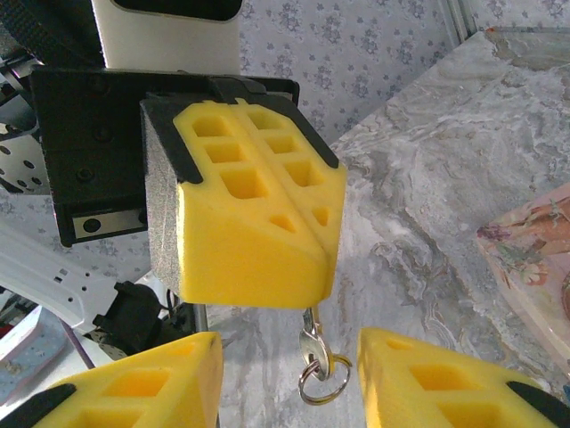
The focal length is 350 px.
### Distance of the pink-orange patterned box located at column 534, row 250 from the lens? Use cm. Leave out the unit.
24.7

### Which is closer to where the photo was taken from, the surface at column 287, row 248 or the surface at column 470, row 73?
surface at column 287, row 248

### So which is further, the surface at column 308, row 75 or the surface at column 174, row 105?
surface at column 308, row 75

